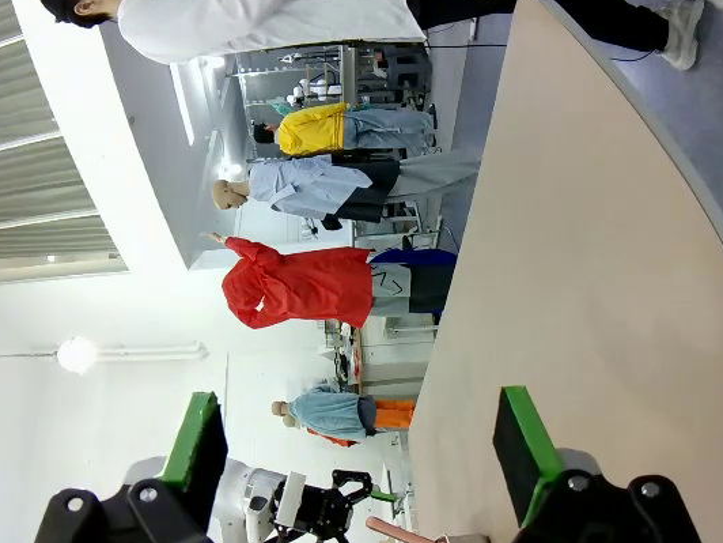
From the viewpoint of this photo, the counter at (585, 291) is 33 centimetres away.
From the viewpoint of this photo, the point at (201, 131) is 433 centimetres away.
In the real scene, the point at (148, 271) and the counter at (585, 291) are separated by 461 centimetres, point to point.
